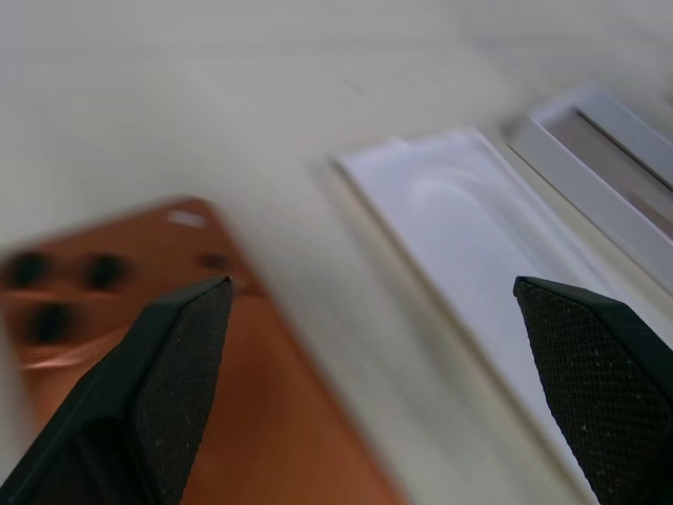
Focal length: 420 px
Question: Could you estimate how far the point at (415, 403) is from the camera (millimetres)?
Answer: About 154 millimeters.

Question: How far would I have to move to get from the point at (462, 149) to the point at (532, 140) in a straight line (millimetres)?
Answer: About 51 millimeters.

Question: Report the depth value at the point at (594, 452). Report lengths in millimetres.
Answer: About 71 millimeters.

